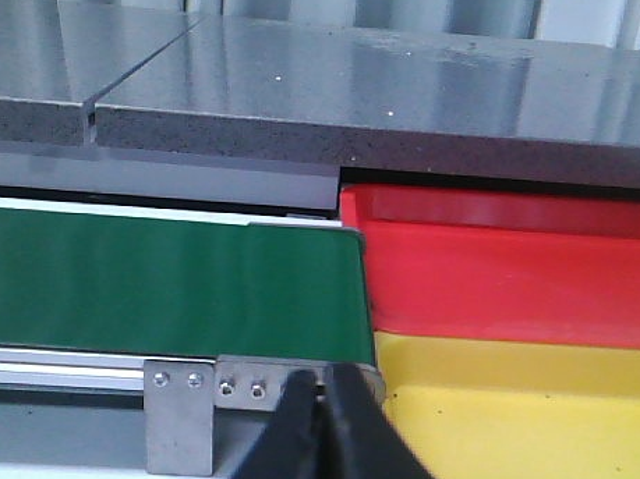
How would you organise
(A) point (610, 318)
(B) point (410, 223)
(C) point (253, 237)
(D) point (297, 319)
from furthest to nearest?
(B) point (410, 223)
(A) point (610, 318)
(C) point (253, 237)
(D) point (297, 319)

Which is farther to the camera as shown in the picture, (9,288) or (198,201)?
(198,201)

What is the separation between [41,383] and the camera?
0.326m

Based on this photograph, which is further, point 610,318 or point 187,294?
point 610,318

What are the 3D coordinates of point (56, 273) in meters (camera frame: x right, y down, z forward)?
(-0.146, 0.019, 0.381)

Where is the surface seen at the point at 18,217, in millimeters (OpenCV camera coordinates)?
(-193, -14, 441)

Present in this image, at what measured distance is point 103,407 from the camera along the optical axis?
1.282 feet

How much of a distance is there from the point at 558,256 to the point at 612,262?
4.5 centimetres

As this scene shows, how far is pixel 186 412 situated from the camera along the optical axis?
0.332m

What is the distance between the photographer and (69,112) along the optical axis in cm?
59.9

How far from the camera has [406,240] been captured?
0.610 m

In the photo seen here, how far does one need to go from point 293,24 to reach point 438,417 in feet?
2.974

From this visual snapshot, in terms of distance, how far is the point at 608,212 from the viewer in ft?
2.076

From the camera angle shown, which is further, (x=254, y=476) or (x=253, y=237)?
(x=253, y=237)

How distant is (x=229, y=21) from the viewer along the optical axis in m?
1.140

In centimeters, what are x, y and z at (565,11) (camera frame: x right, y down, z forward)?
(43.3, -40.3, 121.9)

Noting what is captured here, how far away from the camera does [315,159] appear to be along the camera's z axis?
61.3 centimetres

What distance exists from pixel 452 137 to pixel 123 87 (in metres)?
0.321

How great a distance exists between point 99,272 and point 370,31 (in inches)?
34.56

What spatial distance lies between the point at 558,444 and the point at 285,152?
0.339 meters

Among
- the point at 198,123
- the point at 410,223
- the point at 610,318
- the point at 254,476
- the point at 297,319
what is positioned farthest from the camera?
the point at 410,223

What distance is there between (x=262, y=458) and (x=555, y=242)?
58.3 centimetres

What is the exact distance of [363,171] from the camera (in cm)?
63.8
